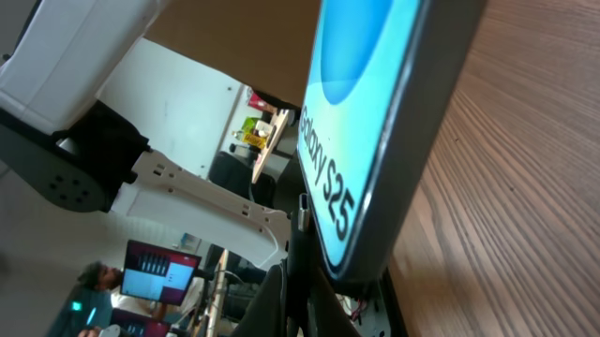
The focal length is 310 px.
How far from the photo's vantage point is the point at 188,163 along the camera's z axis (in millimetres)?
2991

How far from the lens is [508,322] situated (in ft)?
0.867

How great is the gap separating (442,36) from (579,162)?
1.020 ft

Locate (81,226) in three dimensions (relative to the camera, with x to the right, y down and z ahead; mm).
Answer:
(-2364, 642, 3297)

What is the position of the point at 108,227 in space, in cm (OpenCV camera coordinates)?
(-209.6, 66.2, 335.0)

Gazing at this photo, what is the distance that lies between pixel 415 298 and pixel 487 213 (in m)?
0.135

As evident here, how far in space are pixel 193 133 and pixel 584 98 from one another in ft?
9.524

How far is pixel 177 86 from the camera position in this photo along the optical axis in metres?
2.705

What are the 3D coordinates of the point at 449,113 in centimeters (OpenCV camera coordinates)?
(21.3, -7.5, 42.2)

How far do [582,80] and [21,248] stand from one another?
14.775 feet

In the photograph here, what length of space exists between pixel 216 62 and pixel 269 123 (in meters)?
1.752

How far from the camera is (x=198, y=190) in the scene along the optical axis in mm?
336

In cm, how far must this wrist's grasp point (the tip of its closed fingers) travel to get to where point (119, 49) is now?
23.8

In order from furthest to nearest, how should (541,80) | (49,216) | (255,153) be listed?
(49,216) → (255,153) → (541,80)

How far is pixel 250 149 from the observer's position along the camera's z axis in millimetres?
2573

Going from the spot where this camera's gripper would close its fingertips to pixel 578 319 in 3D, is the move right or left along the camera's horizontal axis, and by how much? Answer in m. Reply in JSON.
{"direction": "right", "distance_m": 0.207}

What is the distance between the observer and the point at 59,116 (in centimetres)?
25.5

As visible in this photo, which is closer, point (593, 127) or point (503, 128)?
point (593, 127)

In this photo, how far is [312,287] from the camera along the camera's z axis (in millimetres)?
75

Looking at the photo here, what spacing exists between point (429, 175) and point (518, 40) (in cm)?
18.9

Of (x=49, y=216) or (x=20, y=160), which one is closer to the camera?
(x=20, y=160)

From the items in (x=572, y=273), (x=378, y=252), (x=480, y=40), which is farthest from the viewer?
(x=480, y=40)

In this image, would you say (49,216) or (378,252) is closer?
(378,252)

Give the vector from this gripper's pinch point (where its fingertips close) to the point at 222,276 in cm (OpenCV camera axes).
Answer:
(-42.0, 58.3, 161.9)

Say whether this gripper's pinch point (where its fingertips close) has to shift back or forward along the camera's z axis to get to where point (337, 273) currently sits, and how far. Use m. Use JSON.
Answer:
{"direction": "back", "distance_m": 0.043}

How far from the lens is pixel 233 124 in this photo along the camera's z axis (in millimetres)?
2849

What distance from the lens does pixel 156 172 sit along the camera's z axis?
0.317m
